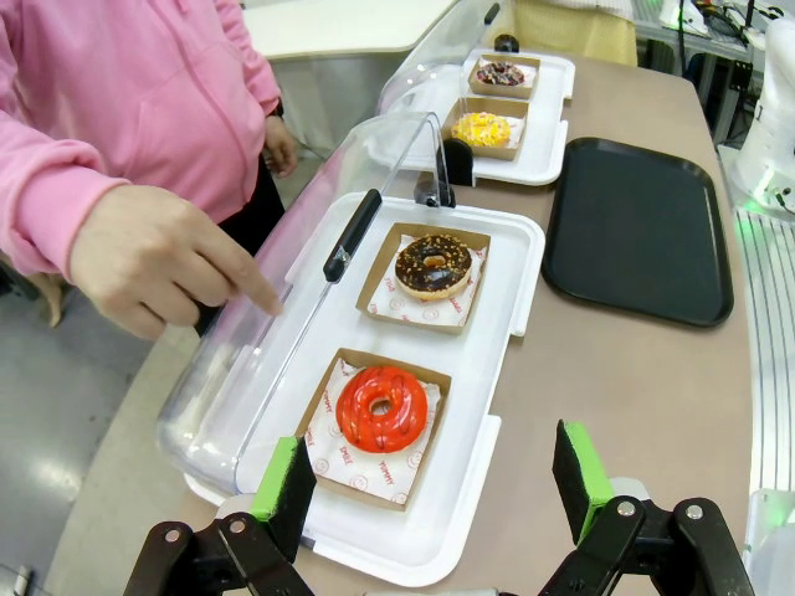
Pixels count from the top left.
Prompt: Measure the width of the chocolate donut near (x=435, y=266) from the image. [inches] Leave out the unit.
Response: 4

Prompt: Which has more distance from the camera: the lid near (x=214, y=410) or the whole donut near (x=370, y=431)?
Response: whole donut

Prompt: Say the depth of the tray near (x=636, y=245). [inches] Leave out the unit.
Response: 22

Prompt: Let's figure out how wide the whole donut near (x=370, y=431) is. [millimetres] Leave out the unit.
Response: 88

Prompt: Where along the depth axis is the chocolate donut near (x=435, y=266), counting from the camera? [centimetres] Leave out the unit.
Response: 54

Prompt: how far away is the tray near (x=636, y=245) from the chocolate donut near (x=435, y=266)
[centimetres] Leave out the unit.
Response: 28

